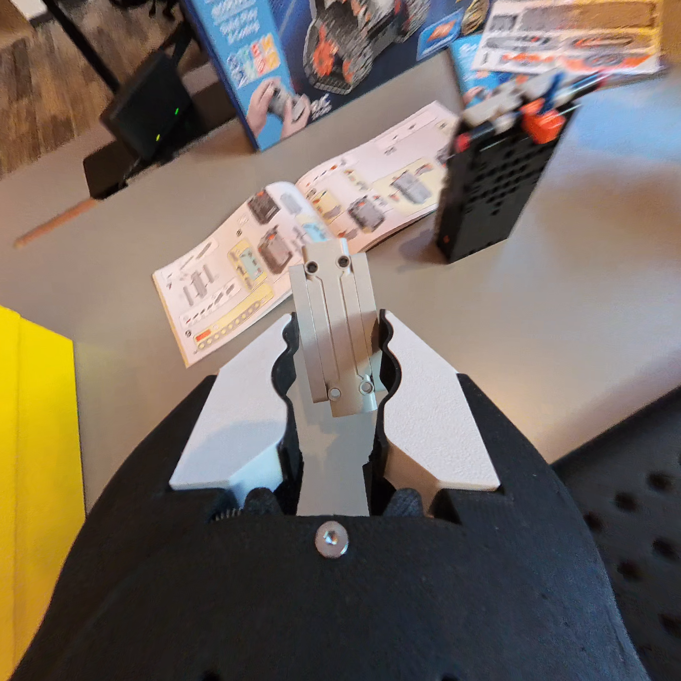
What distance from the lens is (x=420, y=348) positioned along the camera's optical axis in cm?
10.5

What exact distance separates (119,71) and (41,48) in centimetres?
126.3

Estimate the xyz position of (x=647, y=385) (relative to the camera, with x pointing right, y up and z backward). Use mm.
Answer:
(205, -30, -190)

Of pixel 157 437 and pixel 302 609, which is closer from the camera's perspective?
pixel 302 609

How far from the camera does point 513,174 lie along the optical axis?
179 millimetres

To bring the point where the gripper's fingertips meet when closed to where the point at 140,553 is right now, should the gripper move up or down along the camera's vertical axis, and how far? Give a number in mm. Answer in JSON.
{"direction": "down", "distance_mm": 53}

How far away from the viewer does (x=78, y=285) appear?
330mm

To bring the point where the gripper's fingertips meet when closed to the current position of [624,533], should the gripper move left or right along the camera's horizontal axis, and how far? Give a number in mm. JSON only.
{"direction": "right", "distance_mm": 151}

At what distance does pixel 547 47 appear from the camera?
0.313 m

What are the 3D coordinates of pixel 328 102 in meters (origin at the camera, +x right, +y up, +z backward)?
(-0.014, 0.281, -0.337)

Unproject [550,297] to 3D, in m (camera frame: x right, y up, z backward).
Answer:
(0.164, 0.033, -0.223)

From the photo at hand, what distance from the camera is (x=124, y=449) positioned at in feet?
0.811

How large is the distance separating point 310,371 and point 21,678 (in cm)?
11.3

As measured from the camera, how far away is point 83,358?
0.291m

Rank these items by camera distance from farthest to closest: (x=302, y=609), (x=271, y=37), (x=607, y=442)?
1. (x=271, y=37)
2. (x=607, y=442)
3. (x=302, y=609)

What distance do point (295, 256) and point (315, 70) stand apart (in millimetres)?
217

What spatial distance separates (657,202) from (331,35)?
33.3cm

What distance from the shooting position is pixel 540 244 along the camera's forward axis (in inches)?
9.43

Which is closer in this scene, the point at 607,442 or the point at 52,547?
the point at 607,442

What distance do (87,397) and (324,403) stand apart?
0.767 feet

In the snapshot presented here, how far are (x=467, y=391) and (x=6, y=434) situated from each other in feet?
0.997

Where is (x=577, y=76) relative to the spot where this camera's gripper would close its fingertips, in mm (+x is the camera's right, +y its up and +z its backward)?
(242, 255, -138)

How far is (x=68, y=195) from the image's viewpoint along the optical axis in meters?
0.398

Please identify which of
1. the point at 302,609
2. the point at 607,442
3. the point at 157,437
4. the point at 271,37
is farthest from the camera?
the point at 271,37

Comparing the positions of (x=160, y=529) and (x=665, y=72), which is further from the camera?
(x=665, y=72)

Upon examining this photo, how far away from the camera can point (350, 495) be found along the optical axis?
202 mm

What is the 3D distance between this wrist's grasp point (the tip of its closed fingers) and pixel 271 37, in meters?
0.299
